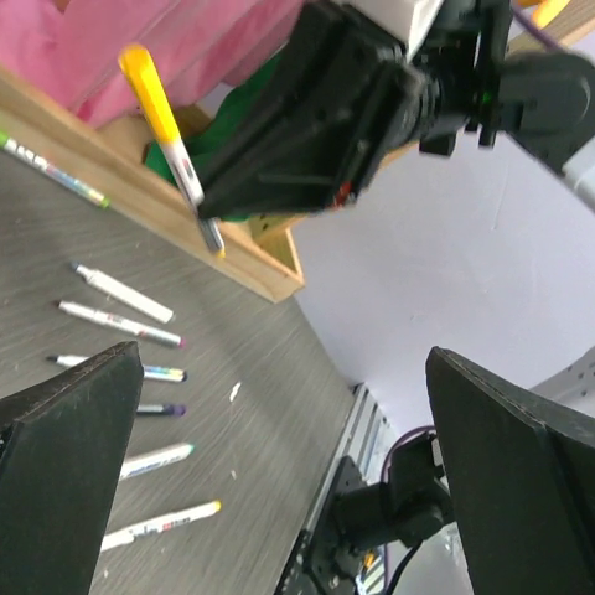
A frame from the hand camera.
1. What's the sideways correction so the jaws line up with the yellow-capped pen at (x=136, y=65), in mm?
Around 56mm left.
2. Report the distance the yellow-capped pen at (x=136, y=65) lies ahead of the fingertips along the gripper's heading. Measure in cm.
Looks like 10.1cm.
